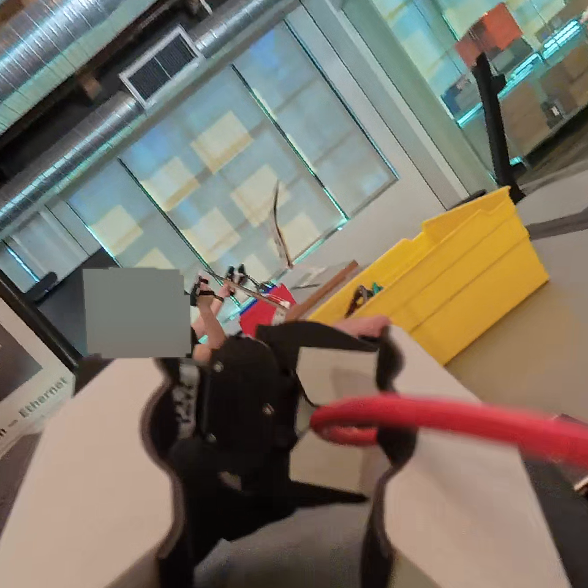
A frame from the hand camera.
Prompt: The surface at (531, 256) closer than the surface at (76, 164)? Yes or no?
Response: yes

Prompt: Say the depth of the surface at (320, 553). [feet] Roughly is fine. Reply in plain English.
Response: Roughly 1 ft from the viewpoint.

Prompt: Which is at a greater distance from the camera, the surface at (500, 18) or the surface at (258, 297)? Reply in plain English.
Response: It would be the surface at (500, 18).

